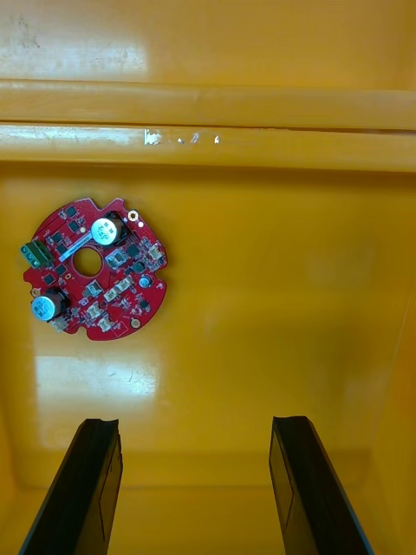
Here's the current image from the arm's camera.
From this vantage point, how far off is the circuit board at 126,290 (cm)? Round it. 22 centimetres.
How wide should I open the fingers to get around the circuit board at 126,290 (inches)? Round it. 3 inches.
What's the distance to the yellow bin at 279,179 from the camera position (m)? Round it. 0.21 metres.
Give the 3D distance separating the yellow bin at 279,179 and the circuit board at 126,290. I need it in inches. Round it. 5 inches.
